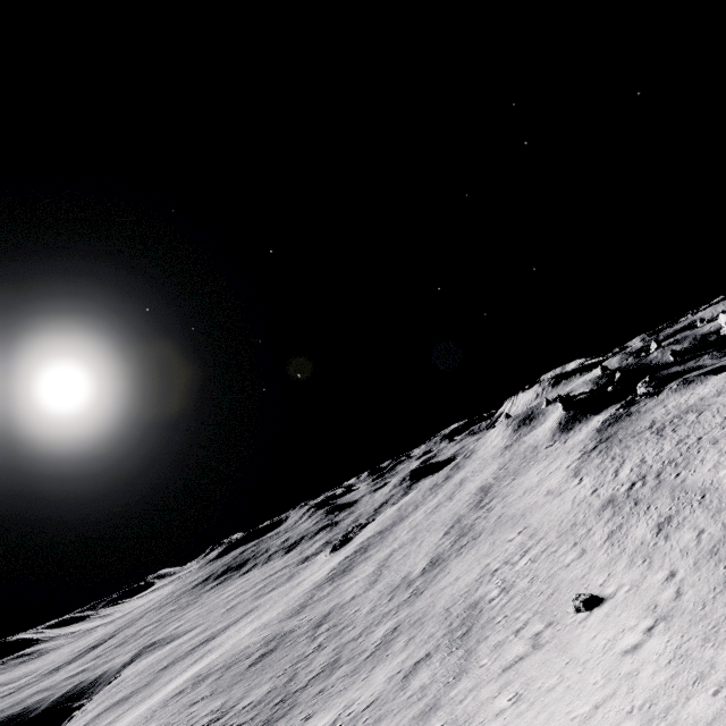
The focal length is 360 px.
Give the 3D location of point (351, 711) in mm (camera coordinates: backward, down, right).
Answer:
(-22906, 22011, -752)

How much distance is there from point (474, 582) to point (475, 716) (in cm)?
1696

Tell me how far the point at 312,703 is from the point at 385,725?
32.9ft

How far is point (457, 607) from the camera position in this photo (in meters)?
28.5

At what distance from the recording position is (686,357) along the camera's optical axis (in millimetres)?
72250

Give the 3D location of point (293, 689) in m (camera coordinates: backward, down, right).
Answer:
(-30.28, 27.21, -5.82)

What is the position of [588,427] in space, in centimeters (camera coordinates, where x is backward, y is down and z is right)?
(-5581, 985, 3462)

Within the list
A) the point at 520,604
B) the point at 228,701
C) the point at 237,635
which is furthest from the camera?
the point at 237,635

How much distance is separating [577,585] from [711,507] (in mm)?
7830

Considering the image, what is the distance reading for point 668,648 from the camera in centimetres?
1171

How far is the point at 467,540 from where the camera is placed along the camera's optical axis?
41.3m

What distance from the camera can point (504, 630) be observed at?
68.9 feet

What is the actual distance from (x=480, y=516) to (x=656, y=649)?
36.8 m

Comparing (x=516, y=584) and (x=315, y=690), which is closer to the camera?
(x=516, y=584)

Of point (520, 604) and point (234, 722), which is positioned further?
point (234, 722)

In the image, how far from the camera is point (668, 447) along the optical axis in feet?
97.1

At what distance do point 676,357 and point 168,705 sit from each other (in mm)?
100504

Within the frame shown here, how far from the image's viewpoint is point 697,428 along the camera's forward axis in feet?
97.6

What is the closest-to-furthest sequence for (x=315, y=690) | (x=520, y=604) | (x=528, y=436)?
(x=520, y=604)
(x=315, y=690)
(x=528, y=436)

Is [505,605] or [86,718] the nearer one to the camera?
[505,605]

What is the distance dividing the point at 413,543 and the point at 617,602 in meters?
43.9

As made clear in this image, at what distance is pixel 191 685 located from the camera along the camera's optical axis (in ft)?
145

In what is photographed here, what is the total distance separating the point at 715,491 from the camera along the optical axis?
19312 mm
